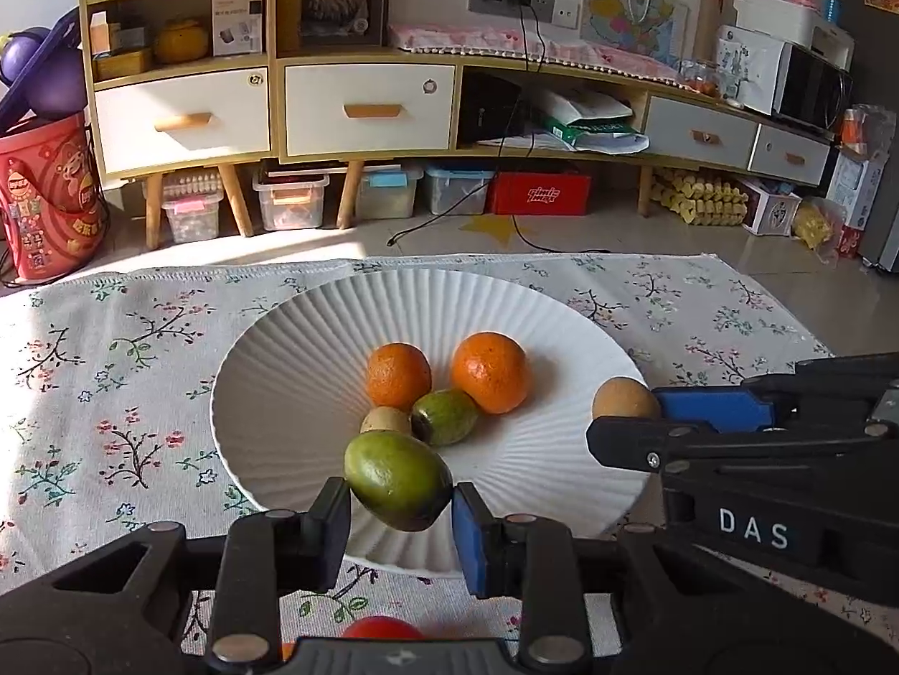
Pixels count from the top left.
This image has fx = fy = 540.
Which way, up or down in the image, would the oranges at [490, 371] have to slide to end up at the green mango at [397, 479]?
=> Down.
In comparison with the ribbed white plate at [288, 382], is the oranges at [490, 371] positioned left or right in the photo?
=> Right.
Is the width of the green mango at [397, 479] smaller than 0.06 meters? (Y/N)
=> Y.
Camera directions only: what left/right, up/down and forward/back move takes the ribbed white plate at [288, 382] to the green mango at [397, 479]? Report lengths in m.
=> 0.057 meters to the right, 0.024 meters down and 0.123 meters back.
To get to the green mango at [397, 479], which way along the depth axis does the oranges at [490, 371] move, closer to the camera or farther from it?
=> Closer.
